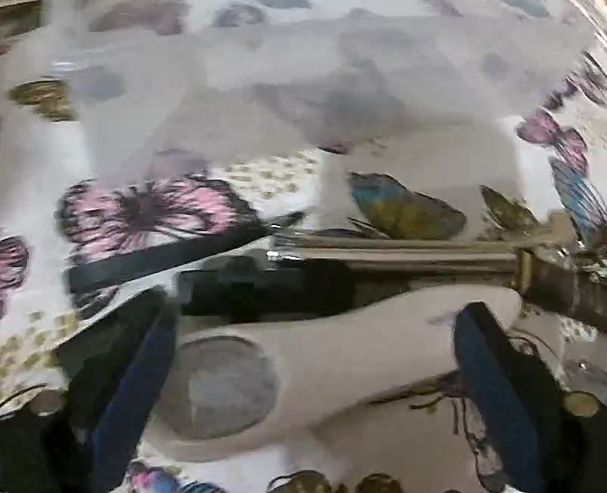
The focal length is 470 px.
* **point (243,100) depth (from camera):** 16cm
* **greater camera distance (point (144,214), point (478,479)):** point (144,214)
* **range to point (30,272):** 15cm
